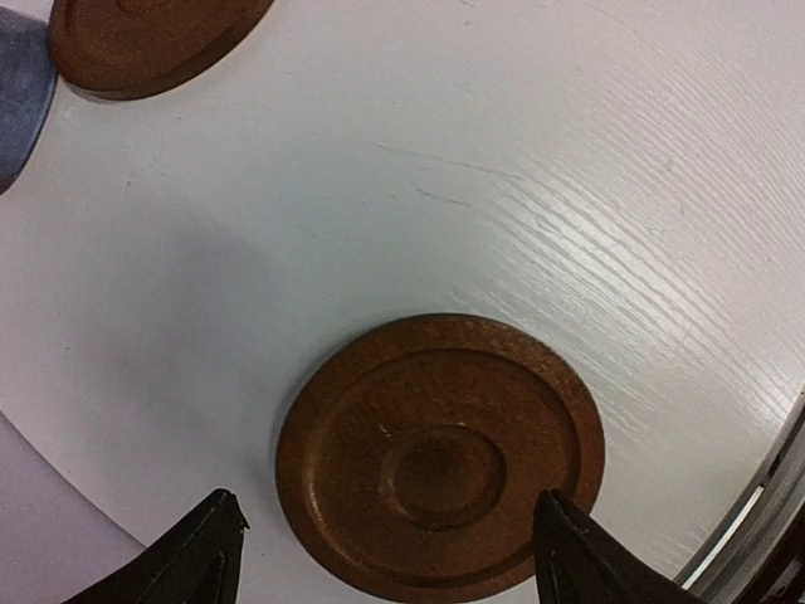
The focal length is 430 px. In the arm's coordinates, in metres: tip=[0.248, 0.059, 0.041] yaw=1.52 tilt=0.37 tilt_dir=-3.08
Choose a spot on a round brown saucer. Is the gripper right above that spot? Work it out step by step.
Round brown saucer: at (440, 454)
Going straight down, the gripper lands at: (395, 450)
Offset right in the picture ≈ 0.014 m
Offset up in the picture ≈ -0.001 m
Picture right, in the arm's axes = (cos(yaw), sin(yaw)) = (cos(1.52), sin(1.52)) = (0.051, 0.999)
Picture up, in the arm's axes = (-sin(yaw), cos(yaw)) = (-0.999, 0.051)
Move = offset right × picture right + offset up × picture up = 0.014 × (0.051, 0.999) + (-0.001) × (-0.999, 0.051) = (0.002, 0.014) m
Goal = tip + move = (0.248, 0.059) + (0.002, 0.014) = (0.250, 0.073) m
Length of the move = √(0.002² + 0.014²) = 0.014 m
Lined up (within 0.02 m)? 0.014 < 0.02, so yes
